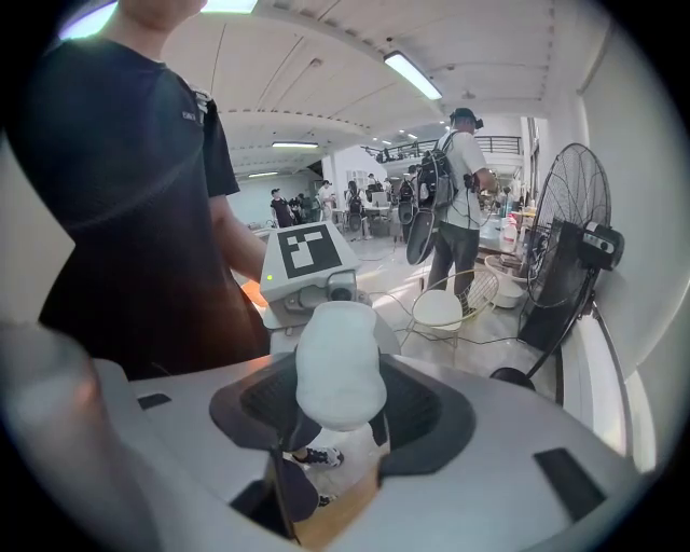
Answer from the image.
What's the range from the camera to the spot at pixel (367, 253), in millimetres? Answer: 3366 mm
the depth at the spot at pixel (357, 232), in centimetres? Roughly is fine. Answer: 458 cm
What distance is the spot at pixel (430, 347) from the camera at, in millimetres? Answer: 1204 mm
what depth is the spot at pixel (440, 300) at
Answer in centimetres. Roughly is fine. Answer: 102 cm
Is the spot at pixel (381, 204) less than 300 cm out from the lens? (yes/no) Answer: no
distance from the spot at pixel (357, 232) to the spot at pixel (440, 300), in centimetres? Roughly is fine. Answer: 381 cm
